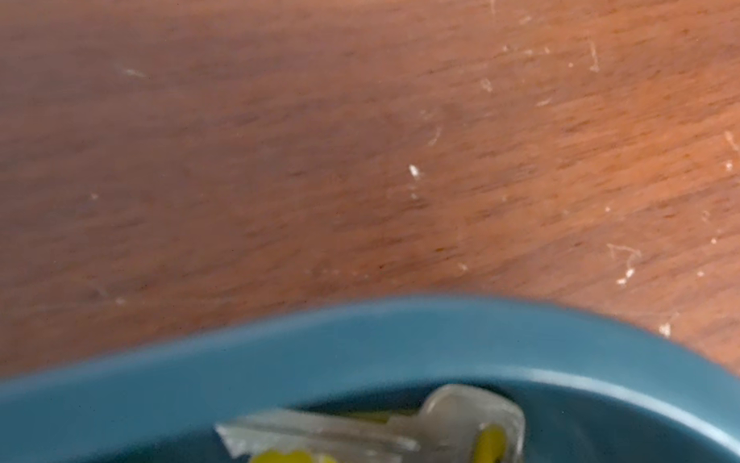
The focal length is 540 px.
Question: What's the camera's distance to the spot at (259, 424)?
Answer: 99 mm

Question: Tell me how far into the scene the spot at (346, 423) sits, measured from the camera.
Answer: 98 mm

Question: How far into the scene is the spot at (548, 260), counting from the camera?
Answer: 102 mm

